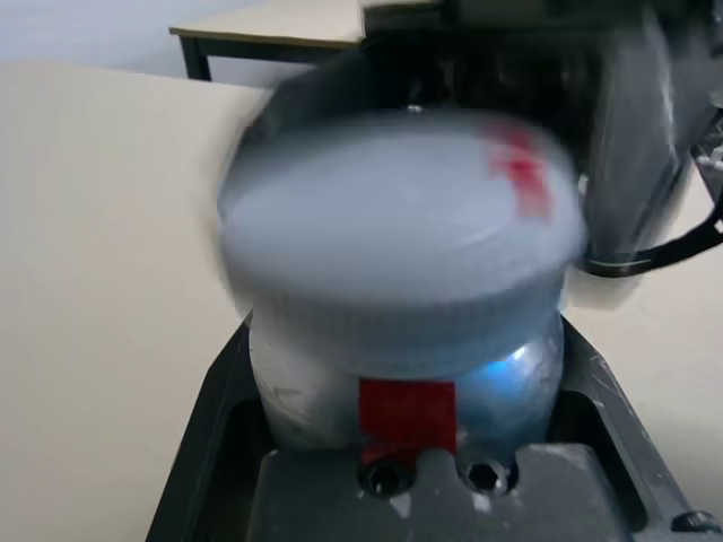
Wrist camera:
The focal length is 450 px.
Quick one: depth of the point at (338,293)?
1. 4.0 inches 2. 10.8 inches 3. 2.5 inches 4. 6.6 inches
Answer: 3. 2.5 inches
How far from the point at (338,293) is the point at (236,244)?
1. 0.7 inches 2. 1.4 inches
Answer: 1. 0.7 inches
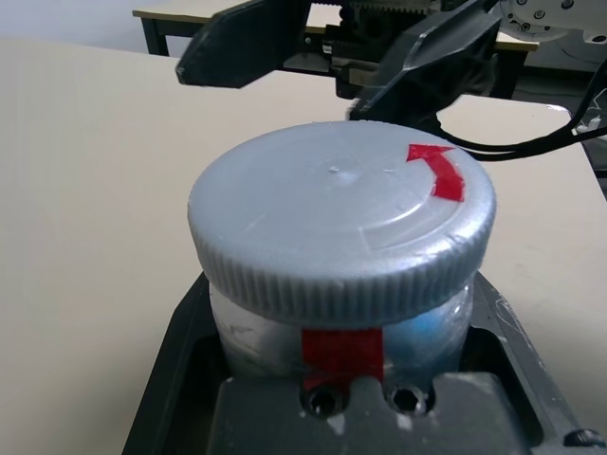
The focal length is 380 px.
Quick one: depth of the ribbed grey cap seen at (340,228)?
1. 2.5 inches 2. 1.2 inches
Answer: 1. 2.5 inches
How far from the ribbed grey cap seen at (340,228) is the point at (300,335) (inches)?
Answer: 0.8 inches
